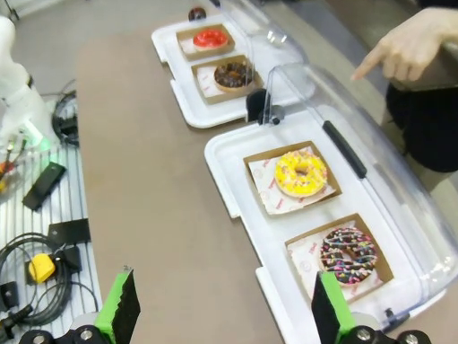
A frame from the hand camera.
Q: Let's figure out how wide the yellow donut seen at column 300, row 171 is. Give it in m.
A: Maybe 0.092 m.
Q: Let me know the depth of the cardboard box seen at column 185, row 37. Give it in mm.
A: Approximately 868 mm.
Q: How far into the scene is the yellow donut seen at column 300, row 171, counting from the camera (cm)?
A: About 56.5 cm from the camera.
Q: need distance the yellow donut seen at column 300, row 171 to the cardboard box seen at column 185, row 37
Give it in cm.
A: My estimate is 55.6 cm.
